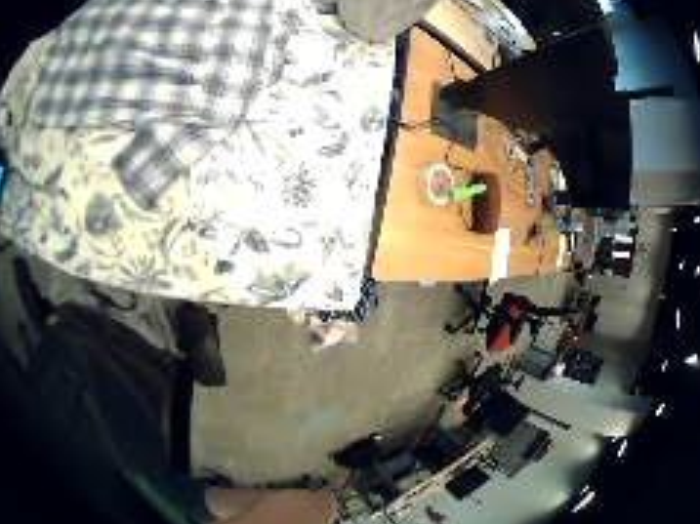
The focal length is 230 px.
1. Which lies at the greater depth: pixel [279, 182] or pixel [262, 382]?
pixel [262, 382]
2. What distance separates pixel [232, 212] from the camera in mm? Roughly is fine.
351
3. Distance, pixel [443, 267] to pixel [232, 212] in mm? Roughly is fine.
619
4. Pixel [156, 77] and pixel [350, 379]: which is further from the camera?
pixel [350, 379]
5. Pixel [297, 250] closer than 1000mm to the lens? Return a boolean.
true
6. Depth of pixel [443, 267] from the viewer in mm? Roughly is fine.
706
